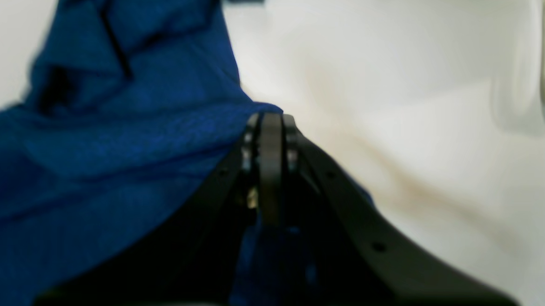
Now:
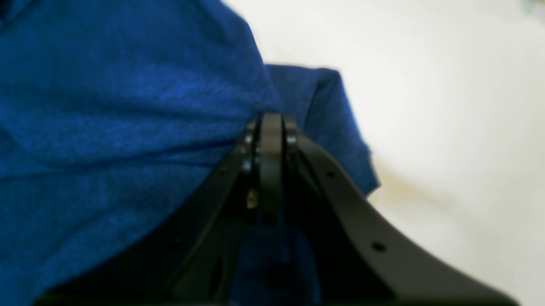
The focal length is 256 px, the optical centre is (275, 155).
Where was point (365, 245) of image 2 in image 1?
on the gripper
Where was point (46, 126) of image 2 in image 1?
hidden
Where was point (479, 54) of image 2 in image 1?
[508, 170]
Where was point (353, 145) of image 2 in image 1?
hidden
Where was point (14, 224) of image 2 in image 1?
out of view
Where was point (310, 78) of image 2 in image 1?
hidden
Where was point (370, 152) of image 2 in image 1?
hidden
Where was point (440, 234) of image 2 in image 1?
out of view
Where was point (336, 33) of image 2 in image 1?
[365, 161]
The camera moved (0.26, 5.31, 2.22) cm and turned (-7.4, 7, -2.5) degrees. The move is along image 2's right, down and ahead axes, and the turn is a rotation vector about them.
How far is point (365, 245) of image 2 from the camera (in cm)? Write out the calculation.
Same point in image 1: it moves with the camera, so can't triangulate
Depth by eye ≈ 5.7 cm
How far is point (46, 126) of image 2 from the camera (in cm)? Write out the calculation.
Same point in image 1: hidden, so can't triangulate
Depth by eye ≈ 11.0 cm
